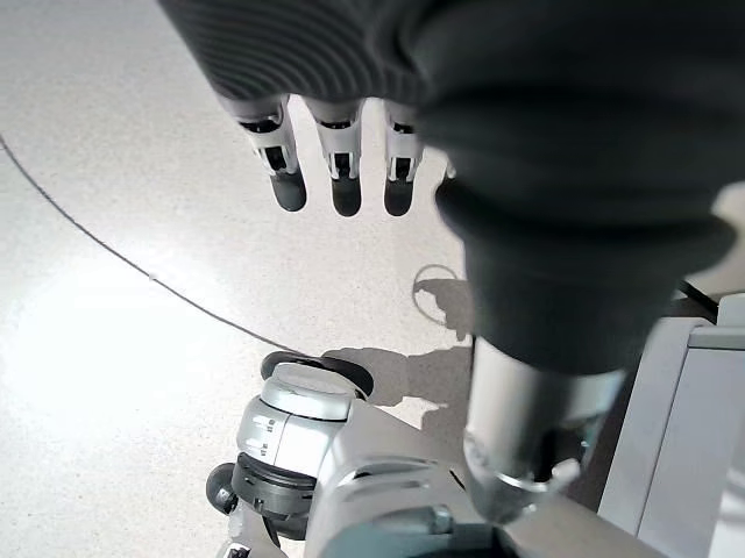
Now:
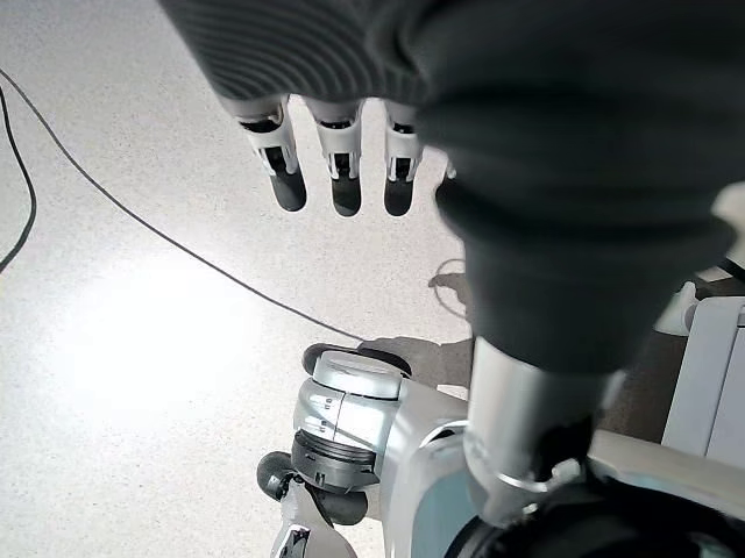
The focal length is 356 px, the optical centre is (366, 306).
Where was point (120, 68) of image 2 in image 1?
[79, 56]
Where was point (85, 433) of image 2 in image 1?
[21, 439]
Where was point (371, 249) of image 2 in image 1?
[338, 256]
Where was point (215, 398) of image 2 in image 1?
[166, 405]
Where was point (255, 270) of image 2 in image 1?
[214, 273]
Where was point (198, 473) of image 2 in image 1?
[143, 485]
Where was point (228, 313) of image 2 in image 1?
[184, 316]
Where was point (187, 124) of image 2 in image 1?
[149, 119]
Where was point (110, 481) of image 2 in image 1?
[46, 491]
